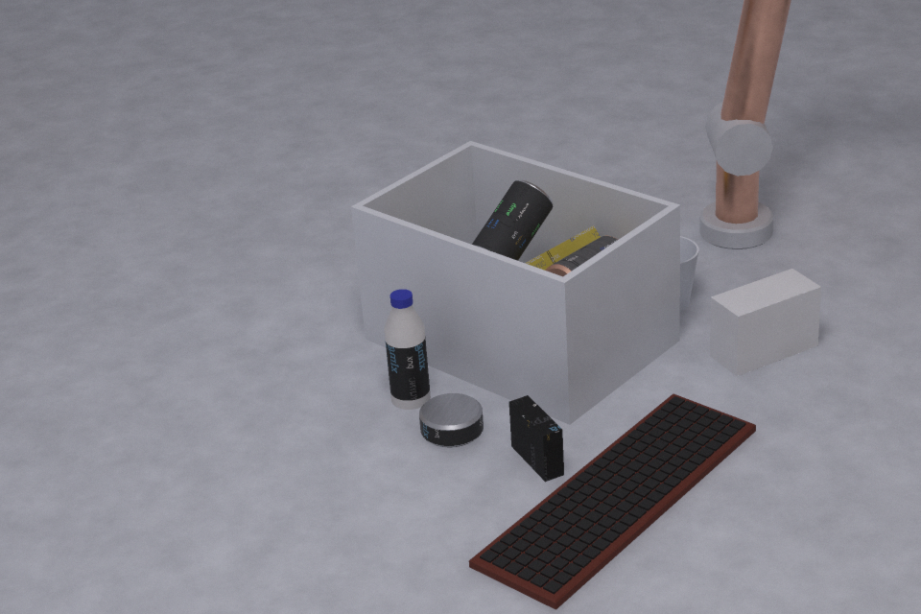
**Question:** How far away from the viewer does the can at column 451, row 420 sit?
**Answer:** approximately 2.18 meters

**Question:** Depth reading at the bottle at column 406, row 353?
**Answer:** approximately 2.22 meters

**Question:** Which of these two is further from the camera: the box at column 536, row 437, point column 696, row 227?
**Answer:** point column 696, row 227

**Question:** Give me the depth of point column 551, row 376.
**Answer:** approximately 2.19 meters

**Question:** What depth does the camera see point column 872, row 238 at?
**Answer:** approximately 2.60 meters

